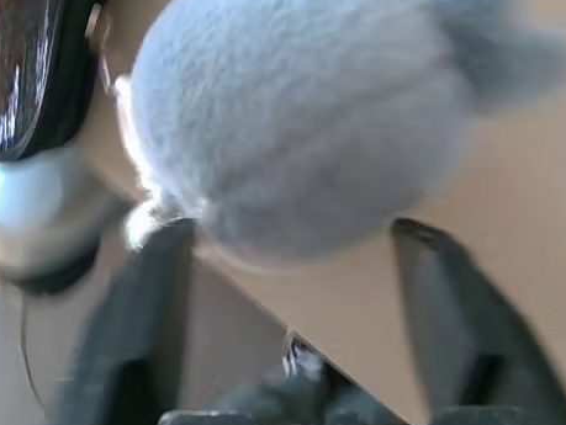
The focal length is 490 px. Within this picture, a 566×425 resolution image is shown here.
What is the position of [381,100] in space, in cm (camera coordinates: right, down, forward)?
(2.0, -2.3, 10.1)

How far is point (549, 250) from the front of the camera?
146mm

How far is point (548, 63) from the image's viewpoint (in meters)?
0.138

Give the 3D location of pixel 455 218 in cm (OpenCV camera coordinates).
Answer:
(5.3, 0.2, 15.3)

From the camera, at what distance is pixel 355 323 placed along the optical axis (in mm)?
170

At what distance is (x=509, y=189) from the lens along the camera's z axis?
14.7cm

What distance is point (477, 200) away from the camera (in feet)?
0.493

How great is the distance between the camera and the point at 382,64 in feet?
0.328

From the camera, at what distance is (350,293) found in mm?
169

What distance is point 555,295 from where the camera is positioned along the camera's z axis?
0.485ft

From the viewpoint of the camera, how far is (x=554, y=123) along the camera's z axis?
0.461ft
